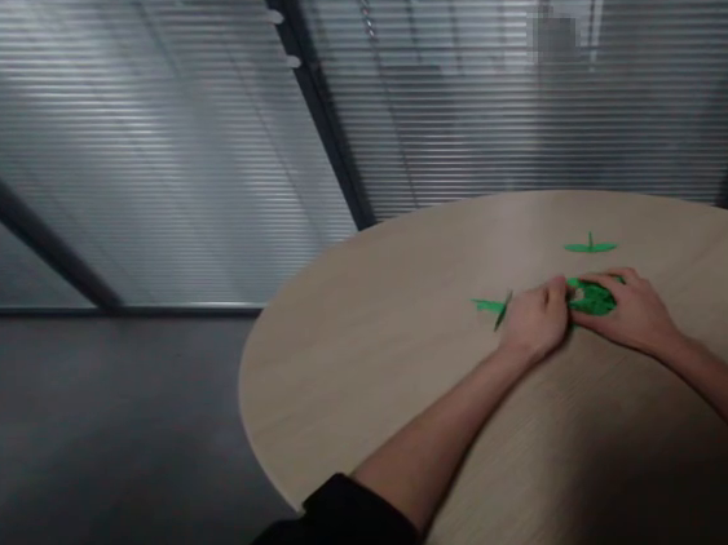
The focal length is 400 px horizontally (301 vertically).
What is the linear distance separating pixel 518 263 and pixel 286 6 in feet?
3.079

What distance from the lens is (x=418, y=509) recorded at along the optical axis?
0.949 feet

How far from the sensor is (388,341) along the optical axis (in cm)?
49.3

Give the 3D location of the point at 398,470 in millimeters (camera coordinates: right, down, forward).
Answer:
(24, 175, 292)

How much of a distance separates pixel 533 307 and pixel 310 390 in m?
0.243

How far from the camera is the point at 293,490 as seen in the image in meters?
0.364

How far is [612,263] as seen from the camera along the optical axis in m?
0.528

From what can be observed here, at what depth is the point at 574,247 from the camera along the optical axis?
1.906 ft

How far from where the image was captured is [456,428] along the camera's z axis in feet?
1.047

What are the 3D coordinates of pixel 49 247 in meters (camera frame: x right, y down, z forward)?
(-1.466, -0.189, 2.880)

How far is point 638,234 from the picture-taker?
0.579 metres

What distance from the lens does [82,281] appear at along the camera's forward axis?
2.450 metres

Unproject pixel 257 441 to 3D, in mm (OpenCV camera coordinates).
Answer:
(-80, 192, 425)

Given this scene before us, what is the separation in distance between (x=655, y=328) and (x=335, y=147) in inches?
41.71

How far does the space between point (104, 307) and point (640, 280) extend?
2.199 meters

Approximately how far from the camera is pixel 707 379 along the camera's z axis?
278 millimetres
